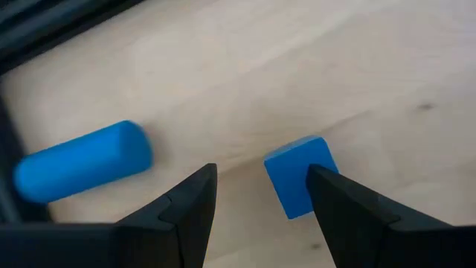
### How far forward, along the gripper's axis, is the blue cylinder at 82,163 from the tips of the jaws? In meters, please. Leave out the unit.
0.010

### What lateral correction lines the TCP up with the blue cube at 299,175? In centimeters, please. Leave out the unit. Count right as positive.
+1.7

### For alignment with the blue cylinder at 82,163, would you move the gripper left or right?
left

